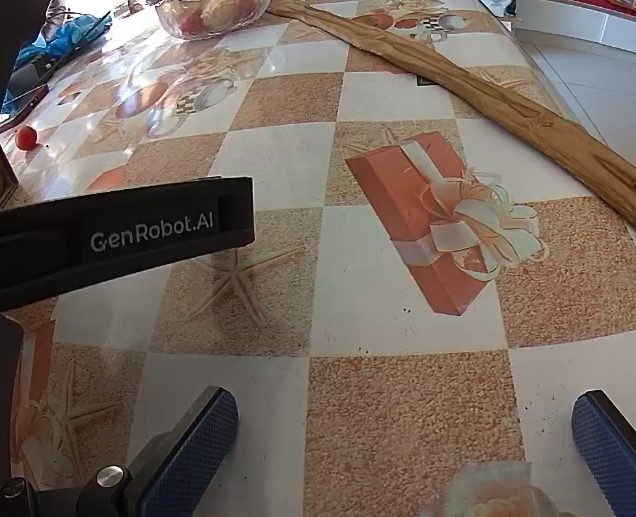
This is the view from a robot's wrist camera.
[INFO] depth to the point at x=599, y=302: 11.3 centimeters.
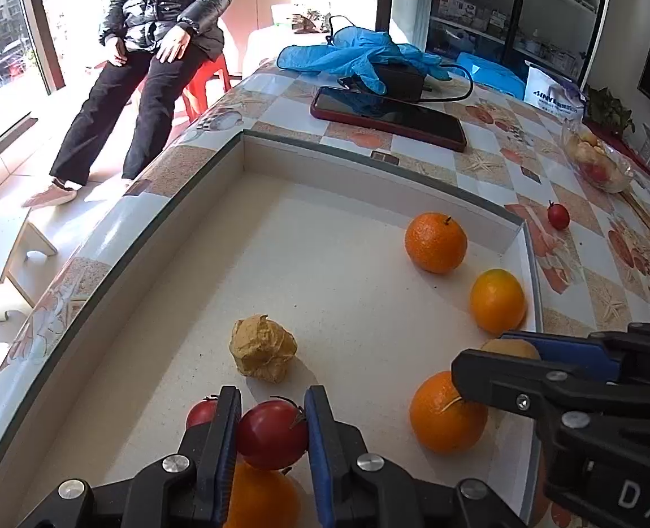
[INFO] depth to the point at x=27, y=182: 108.1 centimeters.
